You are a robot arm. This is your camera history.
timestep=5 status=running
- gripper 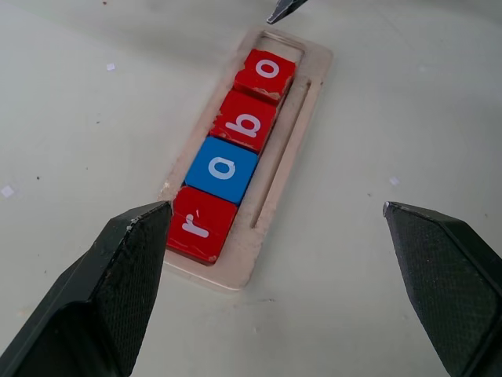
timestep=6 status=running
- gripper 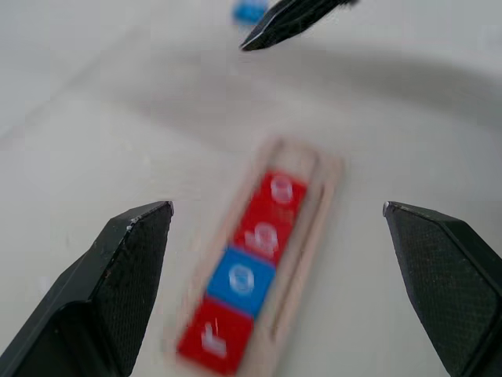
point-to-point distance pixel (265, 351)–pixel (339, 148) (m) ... 0.157
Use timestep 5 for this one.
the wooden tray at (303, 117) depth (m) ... 0.189
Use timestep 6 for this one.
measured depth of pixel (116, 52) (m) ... 0.271
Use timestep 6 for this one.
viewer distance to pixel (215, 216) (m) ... 0.206
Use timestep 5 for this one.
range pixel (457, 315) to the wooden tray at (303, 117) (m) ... 0.142
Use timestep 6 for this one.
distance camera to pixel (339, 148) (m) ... 0.244
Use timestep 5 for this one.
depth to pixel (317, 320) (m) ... 0.149
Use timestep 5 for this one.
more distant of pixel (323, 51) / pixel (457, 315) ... pixel (323, 51)
